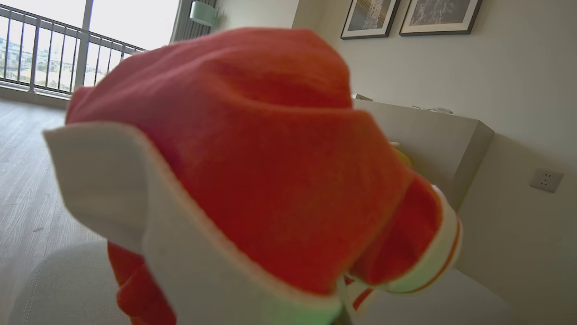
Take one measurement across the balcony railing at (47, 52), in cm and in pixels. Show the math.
Actual span ≈ 77.8 cm
Opposite edges: (37, 88), (57, 21)
Span in the image = √((57 − 37)² + (88 − 21)²) = 70 px
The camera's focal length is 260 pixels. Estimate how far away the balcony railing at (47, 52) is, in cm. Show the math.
Depth = focal length × actual span ÷ span in the image = 260 × 77.8 ÷ 70 = 289.0 cm
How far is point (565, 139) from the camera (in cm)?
96.6
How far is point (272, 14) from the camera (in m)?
2.347
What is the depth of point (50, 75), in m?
2.924
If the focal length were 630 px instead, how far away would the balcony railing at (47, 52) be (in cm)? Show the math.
Depth = focal length × actual span ÷ span in the image = 630 × 77.8 ÷ 70 = 700.2 cm
